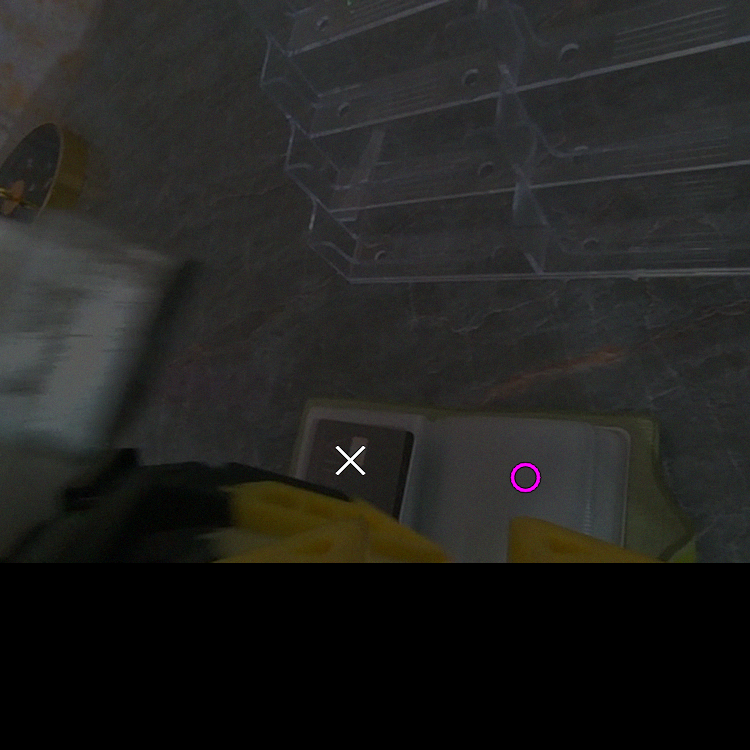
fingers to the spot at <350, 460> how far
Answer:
about 13 cm
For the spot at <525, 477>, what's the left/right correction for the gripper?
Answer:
3 cm to the right
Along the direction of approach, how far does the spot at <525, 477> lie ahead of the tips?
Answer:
about 7 cm
